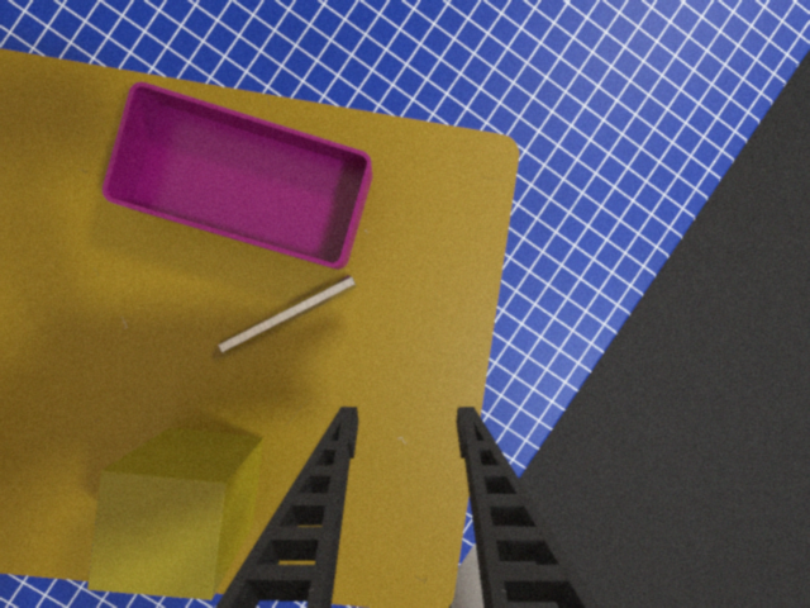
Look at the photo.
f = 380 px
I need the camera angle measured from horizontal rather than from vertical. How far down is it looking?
86°
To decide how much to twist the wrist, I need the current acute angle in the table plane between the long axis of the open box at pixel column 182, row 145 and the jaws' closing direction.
16°
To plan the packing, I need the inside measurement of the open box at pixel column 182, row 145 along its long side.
12 centimetres
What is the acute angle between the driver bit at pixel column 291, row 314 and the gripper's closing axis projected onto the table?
27°
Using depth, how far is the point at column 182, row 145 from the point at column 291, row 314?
11 centimetres
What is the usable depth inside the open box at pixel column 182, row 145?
2 centimetres
